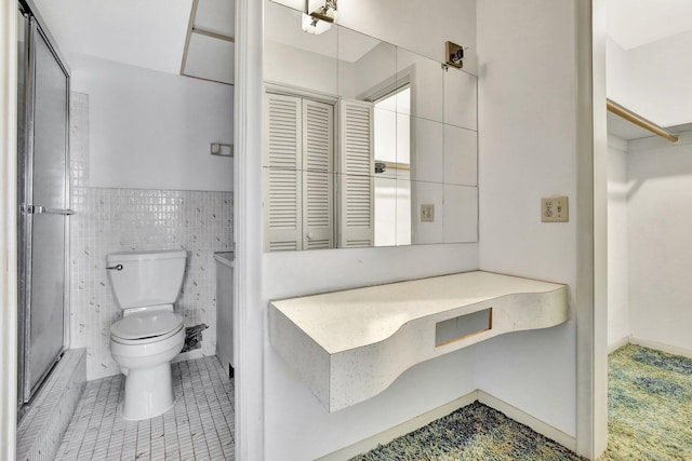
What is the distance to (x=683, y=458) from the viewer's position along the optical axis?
1.28m

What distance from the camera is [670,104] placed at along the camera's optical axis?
7.02ft

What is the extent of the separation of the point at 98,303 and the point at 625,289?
3.97 meters

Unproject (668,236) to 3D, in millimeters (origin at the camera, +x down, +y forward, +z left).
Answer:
(48, 2230, -2381)

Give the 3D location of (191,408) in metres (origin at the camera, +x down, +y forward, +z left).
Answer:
(1.04, 1.77, 0.90)

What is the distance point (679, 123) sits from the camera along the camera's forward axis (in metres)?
1.93

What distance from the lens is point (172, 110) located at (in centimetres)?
236

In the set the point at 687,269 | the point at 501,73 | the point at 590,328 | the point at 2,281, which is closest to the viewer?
the point at 2,281

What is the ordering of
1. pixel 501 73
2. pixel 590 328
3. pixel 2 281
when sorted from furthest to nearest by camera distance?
pixel 501 73, pixel 590 328, pixel 2 281

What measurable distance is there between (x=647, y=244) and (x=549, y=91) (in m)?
1.80

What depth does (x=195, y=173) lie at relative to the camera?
2.46 meters

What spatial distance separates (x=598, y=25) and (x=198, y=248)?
2765mm

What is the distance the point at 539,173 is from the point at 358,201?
0.91 m

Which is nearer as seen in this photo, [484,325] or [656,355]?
[484,325]

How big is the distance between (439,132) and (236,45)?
1071 mm

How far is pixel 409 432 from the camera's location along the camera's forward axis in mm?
1490

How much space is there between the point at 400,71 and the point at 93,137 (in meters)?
2.13

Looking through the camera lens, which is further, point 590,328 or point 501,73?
point 501,73

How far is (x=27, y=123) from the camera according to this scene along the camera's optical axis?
1378 millimetres

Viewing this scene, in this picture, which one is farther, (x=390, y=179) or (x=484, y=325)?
(x=390, y=179)

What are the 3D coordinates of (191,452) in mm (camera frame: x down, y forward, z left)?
(1048, 1423, 725)

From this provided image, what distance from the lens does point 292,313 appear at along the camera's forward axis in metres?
1.03

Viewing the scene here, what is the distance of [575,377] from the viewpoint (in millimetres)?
1342
